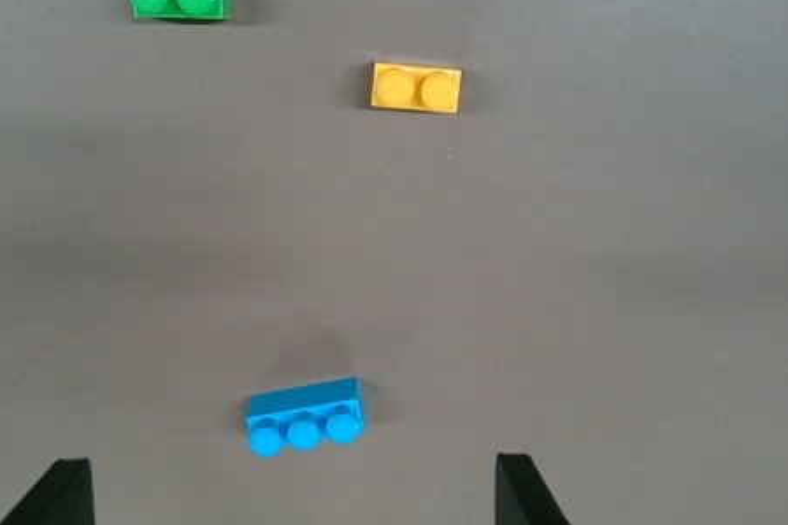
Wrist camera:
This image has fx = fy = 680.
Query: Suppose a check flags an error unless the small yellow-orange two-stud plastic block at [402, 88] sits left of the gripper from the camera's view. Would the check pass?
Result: no
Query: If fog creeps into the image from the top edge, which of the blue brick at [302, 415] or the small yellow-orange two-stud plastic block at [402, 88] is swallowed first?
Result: the small yellow-orange two-stud plastic block
